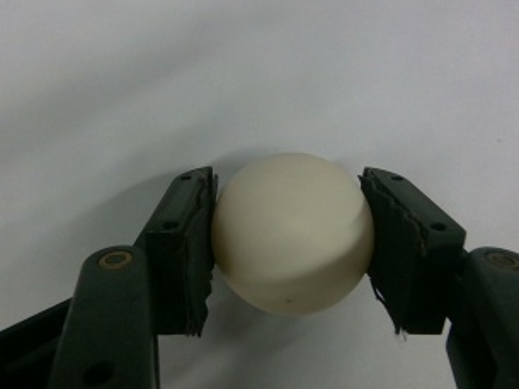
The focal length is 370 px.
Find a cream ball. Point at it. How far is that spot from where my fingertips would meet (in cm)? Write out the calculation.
Where the fingertips would meet: pixel (285, 209), depth ~ 11.4 cm
Cream ball: pixel (290, 231), depth ~ 7.6 cm
Ahead = object depth - fingertip depth = 7.6 - 11.4 = -3.8 cm
Right of the fingertips ~ -0.2 cm
Down from the fingertips ~ 0.2 cm
Total distance = sqrt(ahead**2 + right**2 + down**2) = sqrt((-3.8)**2 + (-0.2)**2 + 0.2**2) = 3.8 cm
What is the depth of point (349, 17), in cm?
12.3
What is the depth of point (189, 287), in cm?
7.3
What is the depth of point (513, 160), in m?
0.120
